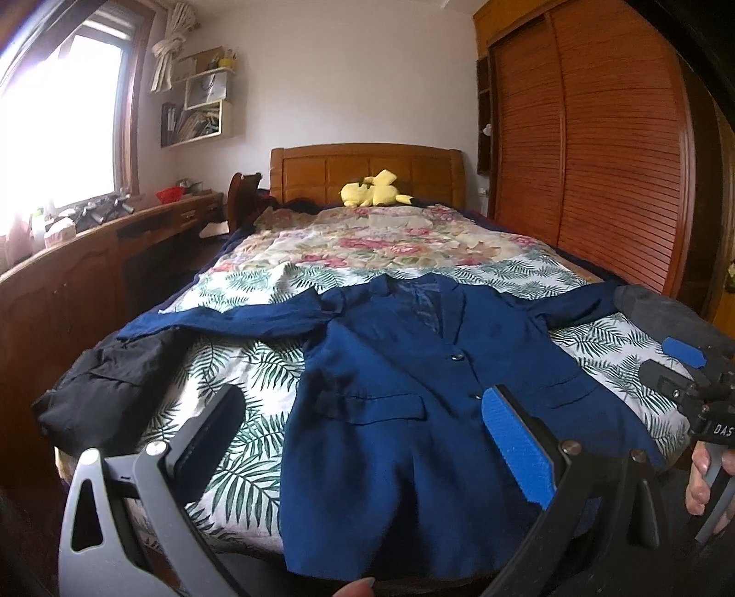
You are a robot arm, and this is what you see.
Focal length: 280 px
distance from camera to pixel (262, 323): 0.48 m
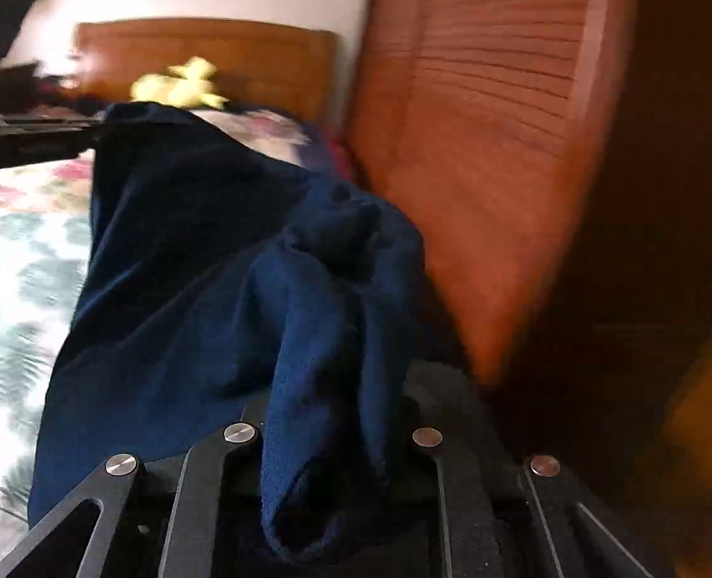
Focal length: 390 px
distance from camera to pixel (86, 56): 1.41 m
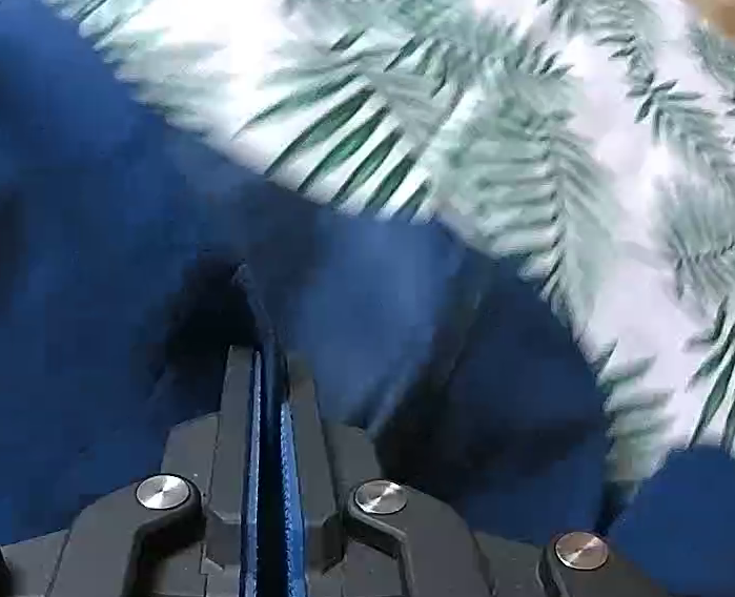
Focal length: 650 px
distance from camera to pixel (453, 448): 0.16 m
